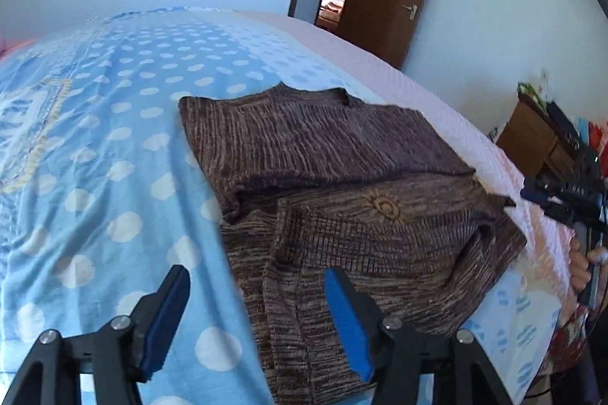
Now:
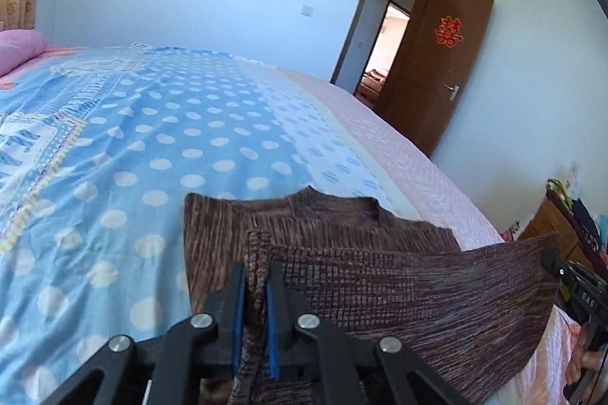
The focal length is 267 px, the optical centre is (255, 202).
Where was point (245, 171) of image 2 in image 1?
[224, 82]
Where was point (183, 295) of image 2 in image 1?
[194, 168]
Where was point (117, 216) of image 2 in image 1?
[122, 131]
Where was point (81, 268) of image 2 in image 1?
[99, 172]
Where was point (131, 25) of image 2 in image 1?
[81, 6]
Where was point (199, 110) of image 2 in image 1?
[170, 51]
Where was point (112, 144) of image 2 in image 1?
[101, 87]
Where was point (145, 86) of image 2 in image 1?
[116, 44]
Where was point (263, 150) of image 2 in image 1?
[235, 67]
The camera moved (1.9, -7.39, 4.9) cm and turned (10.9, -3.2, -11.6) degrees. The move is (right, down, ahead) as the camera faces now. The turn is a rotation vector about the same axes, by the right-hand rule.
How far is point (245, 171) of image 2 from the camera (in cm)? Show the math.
Same point in image 1: (224, 82)
Lens distortion: too large to triangulate
Depth ~ 37.3 cm
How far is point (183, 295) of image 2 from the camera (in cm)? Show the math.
Same point in image 1: (194, 168)
Lens distortion: too large to triangulate
Depth ~ 21.2 cm
